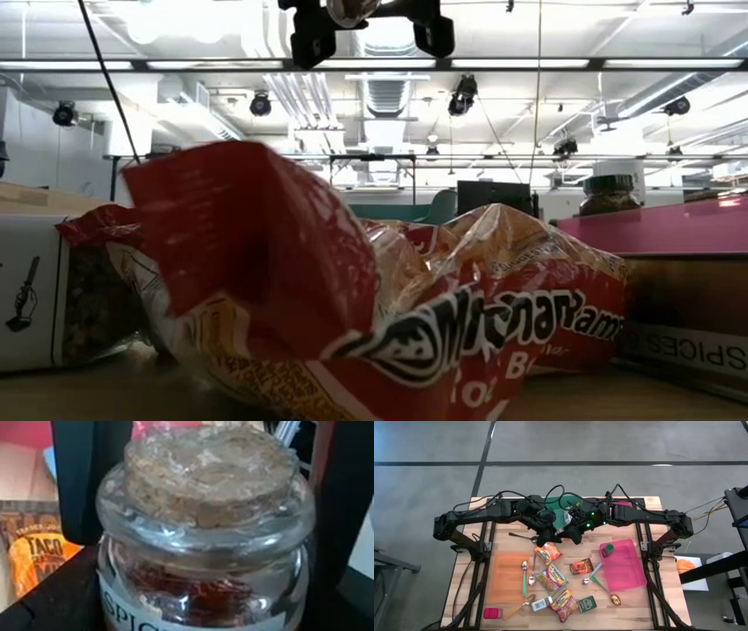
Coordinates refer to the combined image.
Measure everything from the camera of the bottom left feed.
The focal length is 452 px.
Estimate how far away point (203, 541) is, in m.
0.07
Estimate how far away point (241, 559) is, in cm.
6.7
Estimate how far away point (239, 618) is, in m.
0.07
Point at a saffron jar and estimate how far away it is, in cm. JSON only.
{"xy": [205, 577], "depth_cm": 6.9}
